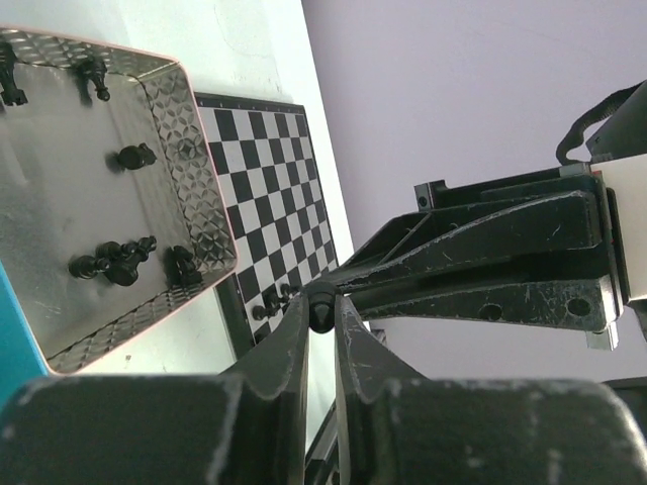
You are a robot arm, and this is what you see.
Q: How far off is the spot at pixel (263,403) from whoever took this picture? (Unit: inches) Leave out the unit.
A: 1.7
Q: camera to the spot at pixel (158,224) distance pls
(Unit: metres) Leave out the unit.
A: 0.317
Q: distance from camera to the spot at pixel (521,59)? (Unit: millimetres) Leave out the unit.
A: 654
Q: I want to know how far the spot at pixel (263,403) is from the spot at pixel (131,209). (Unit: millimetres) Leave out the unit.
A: 293
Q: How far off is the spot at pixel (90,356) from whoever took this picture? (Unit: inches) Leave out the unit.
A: 8.5
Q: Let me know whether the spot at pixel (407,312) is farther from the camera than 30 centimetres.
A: no
